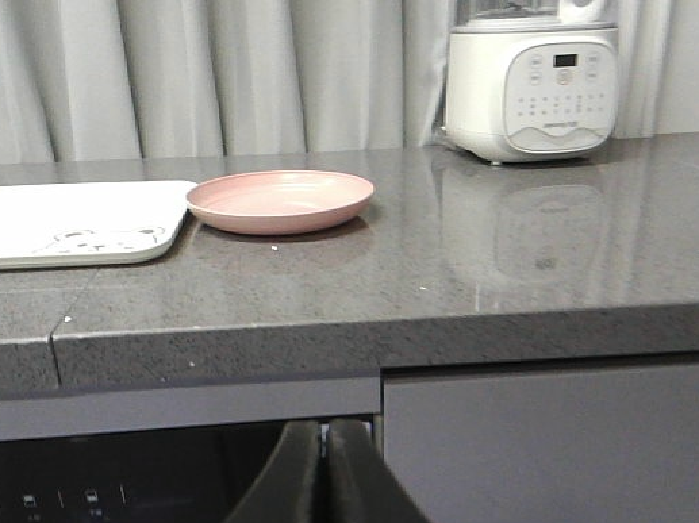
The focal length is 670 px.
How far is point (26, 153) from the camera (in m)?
1.025
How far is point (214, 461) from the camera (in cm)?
52.1
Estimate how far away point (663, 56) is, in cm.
101.4
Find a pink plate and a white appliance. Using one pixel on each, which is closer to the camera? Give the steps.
Pink plate: pixel (300, 202), depth ≈ 73.8 cm
White appliance: pixel (532, 80), depth ≈ 82.4 cm
Comparison: 73.8 < 82.4
Answer: pink plate
